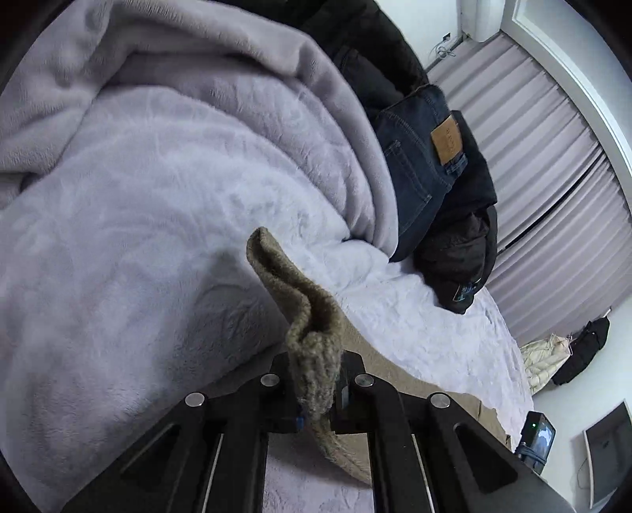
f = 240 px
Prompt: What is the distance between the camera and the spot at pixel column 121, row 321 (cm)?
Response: Somewhere near 7.7 cm.

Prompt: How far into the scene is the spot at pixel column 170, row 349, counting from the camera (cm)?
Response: About 9.2 cm.

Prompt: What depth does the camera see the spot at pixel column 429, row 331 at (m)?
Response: The spot at pixel column 429, row 331 sits about 0.374 m away.

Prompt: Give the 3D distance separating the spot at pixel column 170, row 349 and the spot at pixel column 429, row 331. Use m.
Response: Roughly 0.387 m in a straight line.

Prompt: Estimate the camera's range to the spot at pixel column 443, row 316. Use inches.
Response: The camera is 18.6 in from the spot at pixel column 443, row 316.

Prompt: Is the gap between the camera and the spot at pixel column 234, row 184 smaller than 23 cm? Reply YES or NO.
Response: YES

